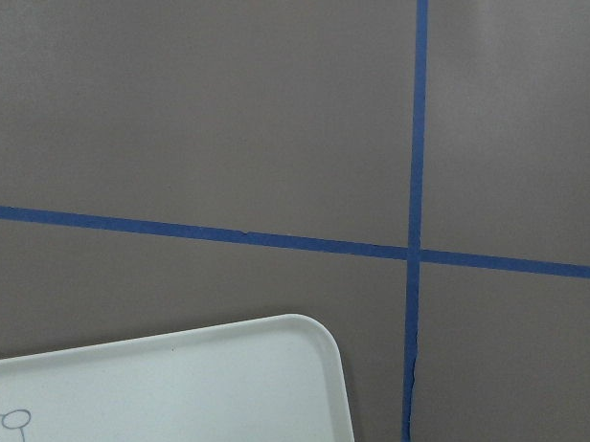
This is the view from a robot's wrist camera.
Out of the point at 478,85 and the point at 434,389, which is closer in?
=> The point at 434,389.
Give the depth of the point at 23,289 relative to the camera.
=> 0.322m.
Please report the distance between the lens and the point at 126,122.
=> 0.355m.
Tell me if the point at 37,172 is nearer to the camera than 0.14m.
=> No.
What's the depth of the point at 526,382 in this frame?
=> 0.332m.
